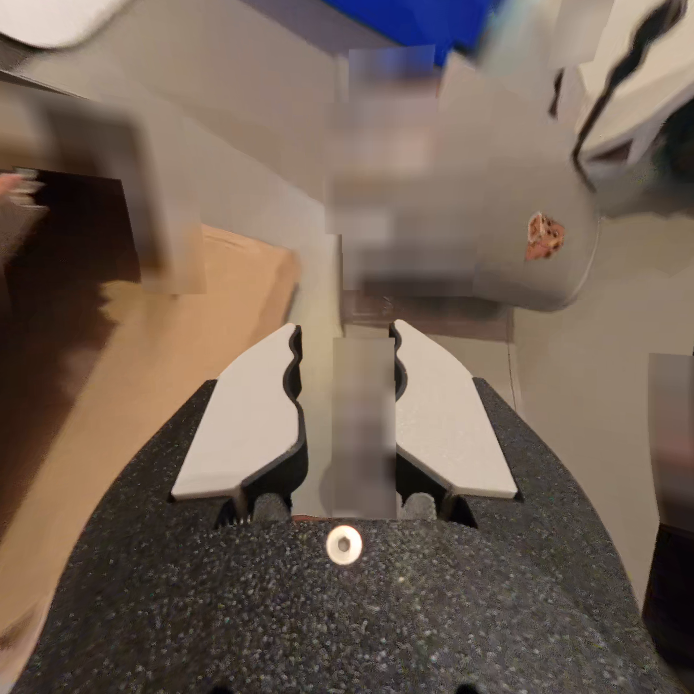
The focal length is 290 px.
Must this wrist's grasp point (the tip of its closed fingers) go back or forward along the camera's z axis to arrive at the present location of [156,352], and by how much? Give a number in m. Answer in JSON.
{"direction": "forward", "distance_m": 0.037}

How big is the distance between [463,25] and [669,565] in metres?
0.47

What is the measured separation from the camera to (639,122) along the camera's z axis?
4.91 inches

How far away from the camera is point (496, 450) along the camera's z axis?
70 mm

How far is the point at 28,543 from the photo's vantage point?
5.89 inches

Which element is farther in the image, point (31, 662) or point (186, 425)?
point (186, 425)

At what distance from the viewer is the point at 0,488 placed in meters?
0.15

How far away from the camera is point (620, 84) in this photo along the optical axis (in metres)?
0.13

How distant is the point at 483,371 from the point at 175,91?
1.059ft

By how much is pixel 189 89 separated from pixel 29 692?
1.080 ft

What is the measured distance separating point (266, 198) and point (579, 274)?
0.694 feet

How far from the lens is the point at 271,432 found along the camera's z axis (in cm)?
7.5

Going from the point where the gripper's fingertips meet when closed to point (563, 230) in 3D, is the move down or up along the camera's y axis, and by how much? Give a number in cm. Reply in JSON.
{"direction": "up", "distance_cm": 5.0}

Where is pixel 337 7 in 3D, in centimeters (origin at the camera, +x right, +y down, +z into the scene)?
(-1.0, -32.6, 27.9)

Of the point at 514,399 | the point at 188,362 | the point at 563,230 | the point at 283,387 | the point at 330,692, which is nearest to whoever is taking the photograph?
the point at 330,692

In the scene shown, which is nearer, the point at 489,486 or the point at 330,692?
the point at 330,692

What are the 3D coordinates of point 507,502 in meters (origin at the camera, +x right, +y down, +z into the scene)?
(0.033, 0.032, 0.060)

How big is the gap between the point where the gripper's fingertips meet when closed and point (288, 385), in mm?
55

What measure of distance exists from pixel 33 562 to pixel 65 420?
2.77 inches

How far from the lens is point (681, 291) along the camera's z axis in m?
0.26

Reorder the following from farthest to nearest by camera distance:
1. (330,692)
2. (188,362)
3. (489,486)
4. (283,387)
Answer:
(188,362) > (283,387) > (489,486) > (330,692)

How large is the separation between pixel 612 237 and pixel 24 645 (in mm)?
477

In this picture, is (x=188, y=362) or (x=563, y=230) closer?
(x=563, y=230)

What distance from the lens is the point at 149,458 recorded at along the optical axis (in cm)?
6.8

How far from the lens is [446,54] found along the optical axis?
0.27 meters

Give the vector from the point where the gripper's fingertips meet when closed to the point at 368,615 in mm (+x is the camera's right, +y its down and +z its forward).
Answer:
(4, 49, -102)

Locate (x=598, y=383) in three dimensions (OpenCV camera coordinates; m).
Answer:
(0.193, 0.028, 0.223)
